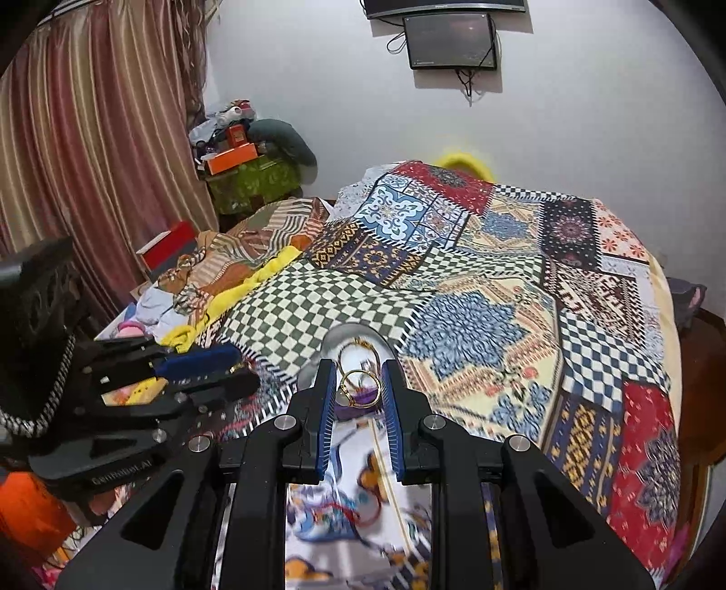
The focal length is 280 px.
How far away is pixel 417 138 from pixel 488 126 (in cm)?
36.8

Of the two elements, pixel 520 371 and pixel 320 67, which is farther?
pixel 320 67

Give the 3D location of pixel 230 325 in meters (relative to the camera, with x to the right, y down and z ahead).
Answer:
(-0.180, 0.036, 0.382)

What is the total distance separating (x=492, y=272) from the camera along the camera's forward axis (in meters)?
0.36

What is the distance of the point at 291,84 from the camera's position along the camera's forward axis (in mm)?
1292

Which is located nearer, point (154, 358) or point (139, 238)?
point (154, 358)

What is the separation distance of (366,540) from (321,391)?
0.13m

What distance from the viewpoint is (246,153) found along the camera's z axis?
129.9 cm

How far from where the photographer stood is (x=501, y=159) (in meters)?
1.07

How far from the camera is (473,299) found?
323 millimetres

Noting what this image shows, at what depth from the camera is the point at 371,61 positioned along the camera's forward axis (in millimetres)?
1022

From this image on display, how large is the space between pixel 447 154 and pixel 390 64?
0.55m

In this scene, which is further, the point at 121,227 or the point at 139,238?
the point at 139,238

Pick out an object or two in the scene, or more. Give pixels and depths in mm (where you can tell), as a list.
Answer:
- small pale tray (337, 336): 299 mm
- gold bangle (361, 387)
- striped curtain (90, 159)

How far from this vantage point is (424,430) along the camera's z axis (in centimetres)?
7.5

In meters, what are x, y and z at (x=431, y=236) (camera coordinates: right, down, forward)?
(0.148, -0.121, 0.510)

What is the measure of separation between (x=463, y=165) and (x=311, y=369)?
4.239ft

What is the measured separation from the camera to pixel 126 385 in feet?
0.43
